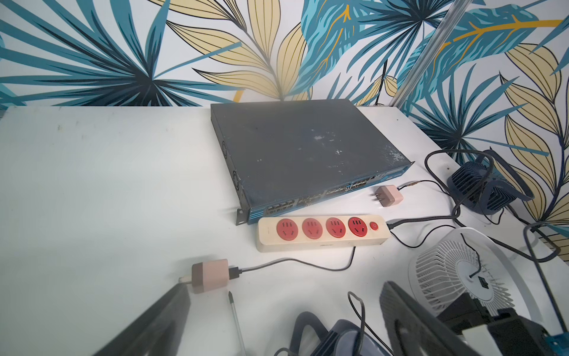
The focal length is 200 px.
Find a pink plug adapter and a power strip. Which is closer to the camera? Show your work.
Pink plug adapter: at (390, 197), depth: about 44.5 cm
Power strip: at (295, 233), depth: about 33.0 cm
Comparison: 33.0 < 44.5
Closer to the camera: power strip
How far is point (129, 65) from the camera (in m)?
0.43
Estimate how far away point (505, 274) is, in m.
0.33
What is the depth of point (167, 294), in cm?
8.2
